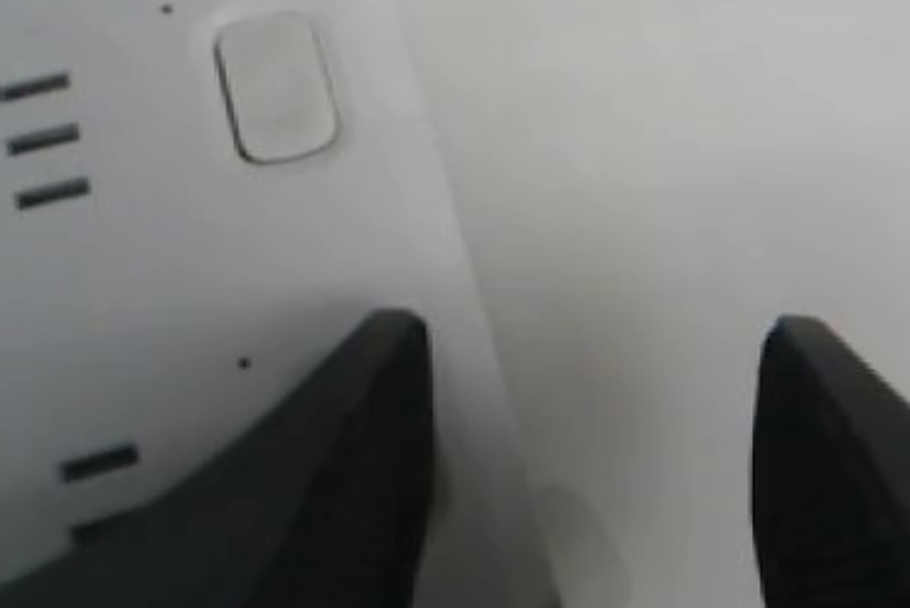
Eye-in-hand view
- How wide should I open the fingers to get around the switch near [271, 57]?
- 0.4 in
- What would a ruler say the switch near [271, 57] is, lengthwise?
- 0.7 in
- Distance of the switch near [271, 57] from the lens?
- 5.5 in
